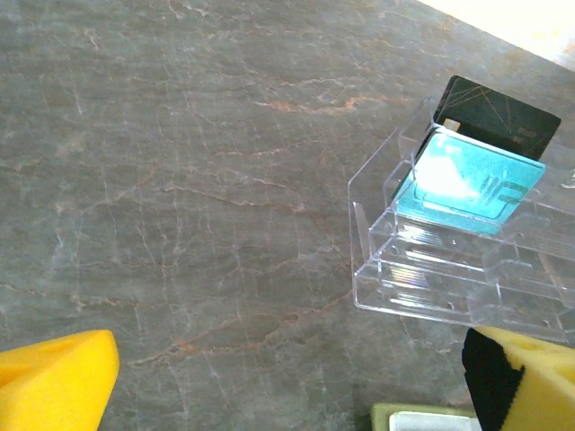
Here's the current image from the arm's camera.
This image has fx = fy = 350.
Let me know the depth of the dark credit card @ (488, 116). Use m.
0.218
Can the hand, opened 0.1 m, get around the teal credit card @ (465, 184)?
yes
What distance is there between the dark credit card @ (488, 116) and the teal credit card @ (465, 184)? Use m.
0.044
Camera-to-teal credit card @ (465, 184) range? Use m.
0.222
